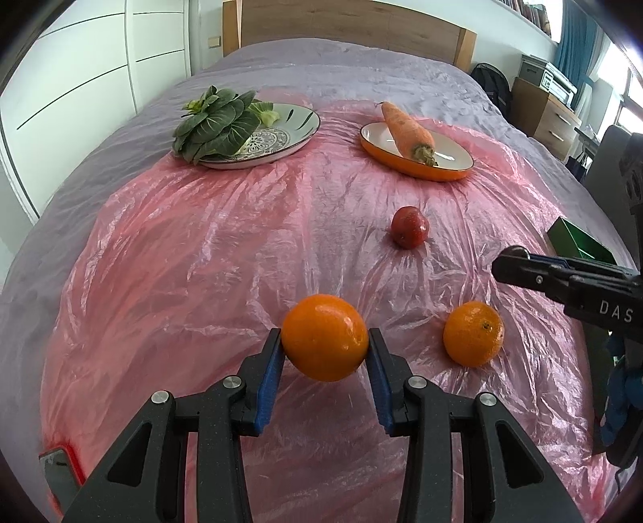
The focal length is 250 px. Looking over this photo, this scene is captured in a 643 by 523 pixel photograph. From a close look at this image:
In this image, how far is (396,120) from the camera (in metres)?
0.29

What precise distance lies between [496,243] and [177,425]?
0.27 meters

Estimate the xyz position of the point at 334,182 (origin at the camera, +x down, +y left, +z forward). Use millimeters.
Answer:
(-88, -12, 232)

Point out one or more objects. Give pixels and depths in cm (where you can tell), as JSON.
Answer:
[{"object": "patterned plate", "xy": [297, 133]}, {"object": "red apple", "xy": [409, 227], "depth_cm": 18.1}, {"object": "phone", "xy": [60, 471]}, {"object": "pink sheet", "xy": [181, 262], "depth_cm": 15.6}]

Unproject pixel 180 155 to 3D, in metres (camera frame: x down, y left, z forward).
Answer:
(-0.146, 0.179, 0.249)

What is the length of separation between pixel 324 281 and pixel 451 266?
0.11 metres

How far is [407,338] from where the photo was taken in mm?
148

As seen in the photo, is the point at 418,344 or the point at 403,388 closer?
the point at 403,388

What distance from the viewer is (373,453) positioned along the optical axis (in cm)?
10.4

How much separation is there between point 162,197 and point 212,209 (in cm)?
6.5

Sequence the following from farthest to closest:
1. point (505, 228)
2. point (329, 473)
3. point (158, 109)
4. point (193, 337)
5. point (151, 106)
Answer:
point (151, 106) → point (158, 109) → point (505, 228) → point (193, 337) → point (329, 473)

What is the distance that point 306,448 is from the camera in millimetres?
104

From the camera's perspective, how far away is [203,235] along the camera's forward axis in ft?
0.56

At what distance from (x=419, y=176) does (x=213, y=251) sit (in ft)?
0.79

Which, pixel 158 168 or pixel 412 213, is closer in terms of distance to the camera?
pixel 412 213

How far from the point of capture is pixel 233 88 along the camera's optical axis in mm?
470

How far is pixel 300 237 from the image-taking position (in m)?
0.18

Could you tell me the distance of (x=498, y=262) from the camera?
135 mm
